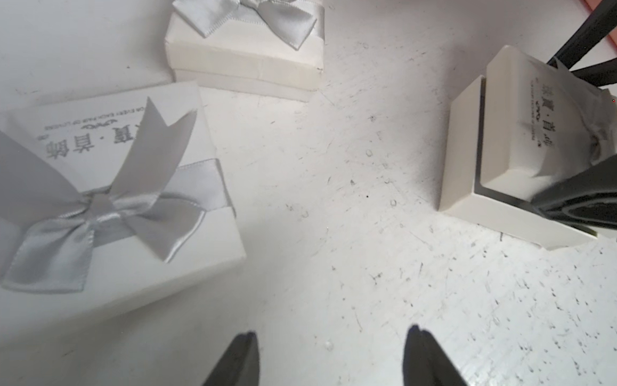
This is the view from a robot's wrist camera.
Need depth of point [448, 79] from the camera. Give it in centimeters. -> 22.9 cm
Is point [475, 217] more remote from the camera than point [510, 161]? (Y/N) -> Y
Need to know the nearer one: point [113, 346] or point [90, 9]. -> point [113, 346]
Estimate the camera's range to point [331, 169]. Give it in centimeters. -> 19.3 cm
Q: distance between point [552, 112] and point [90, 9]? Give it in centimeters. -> 24.1 cm
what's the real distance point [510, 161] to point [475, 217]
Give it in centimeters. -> 5.1 cm
